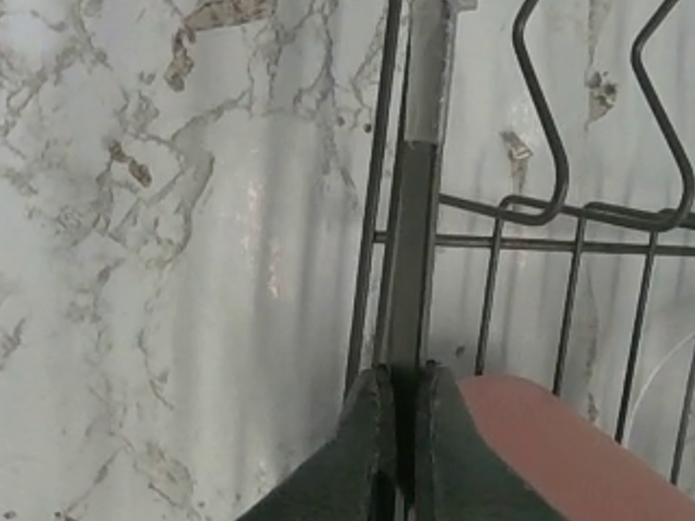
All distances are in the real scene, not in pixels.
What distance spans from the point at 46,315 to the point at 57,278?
1.0 cm

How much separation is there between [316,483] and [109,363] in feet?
0.50

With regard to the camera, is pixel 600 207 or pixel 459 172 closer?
pixel 459 172

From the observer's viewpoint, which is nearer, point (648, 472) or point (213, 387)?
point (648, 472)

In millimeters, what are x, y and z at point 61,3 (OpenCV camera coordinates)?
(-69, -63, 215)

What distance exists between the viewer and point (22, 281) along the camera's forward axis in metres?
0.22

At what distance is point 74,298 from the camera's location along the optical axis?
22.9cm

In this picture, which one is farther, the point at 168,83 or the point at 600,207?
the point at 600,207

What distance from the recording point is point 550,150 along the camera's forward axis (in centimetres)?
27.4

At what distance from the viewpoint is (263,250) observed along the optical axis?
0.804 ft

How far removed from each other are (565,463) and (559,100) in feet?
0.39

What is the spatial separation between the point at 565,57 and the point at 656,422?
0.14 meters

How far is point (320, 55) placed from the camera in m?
0.24

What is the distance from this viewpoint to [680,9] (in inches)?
11.13

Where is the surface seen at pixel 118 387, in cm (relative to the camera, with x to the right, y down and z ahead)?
(-6.2, 3.5, 23.7)

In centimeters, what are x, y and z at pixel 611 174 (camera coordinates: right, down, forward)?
(9.0, -2.9, 28.4)

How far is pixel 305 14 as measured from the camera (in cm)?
23.7

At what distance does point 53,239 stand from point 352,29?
3.90 inches

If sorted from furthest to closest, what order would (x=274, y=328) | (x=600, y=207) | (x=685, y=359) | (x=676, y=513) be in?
(x=685, y=359)
(x=600, y=207)
(x=274, y=328)
(x=676, y=513)

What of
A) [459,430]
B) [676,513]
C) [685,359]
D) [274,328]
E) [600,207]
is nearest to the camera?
[459,430]

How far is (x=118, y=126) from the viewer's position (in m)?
0.23

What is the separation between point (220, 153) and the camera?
0.773ft

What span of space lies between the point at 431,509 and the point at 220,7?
17.5cm
